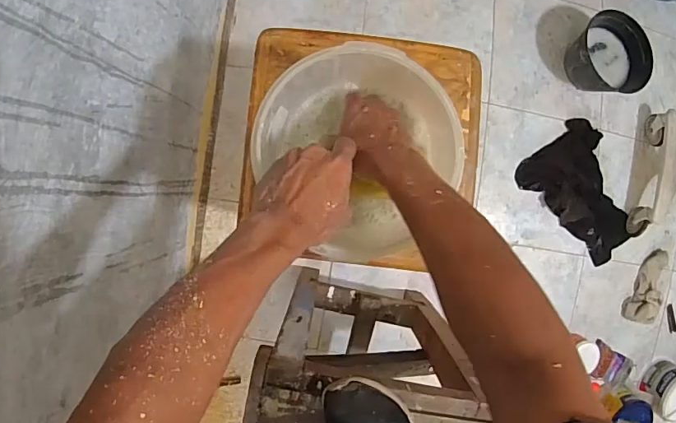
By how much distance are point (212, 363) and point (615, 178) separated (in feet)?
4.75

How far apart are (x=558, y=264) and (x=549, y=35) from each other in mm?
690

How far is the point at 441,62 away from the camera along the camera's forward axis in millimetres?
666

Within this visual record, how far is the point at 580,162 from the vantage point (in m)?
1.36

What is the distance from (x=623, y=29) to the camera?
1.23 meters

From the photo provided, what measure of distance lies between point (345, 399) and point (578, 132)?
1167 millimetres

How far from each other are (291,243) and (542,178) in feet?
3.84

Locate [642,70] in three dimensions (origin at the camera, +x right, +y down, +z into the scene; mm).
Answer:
(885, -395, 1212)

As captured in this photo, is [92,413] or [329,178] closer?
[92,413]

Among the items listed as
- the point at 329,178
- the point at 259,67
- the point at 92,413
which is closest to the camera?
the point at 92,413

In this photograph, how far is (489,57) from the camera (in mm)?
1404

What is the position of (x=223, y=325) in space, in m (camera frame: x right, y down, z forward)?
(-0.079, 0.081, 0.343)

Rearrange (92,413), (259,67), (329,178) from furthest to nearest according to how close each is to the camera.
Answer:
1. (259,67)
2. (329,178)
3. (92,413)

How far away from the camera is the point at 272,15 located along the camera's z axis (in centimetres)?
139.0

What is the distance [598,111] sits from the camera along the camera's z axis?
54.74 inches

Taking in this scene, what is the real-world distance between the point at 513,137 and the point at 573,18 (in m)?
0.45

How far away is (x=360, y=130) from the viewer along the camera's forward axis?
502 millimetres

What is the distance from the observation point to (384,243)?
1.948ft

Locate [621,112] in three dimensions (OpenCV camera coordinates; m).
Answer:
(0.905, -0.307, 1.392)

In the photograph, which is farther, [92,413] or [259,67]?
[259,67]

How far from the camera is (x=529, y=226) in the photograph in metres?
1.44

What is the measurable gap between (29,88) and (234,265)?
1.112ft
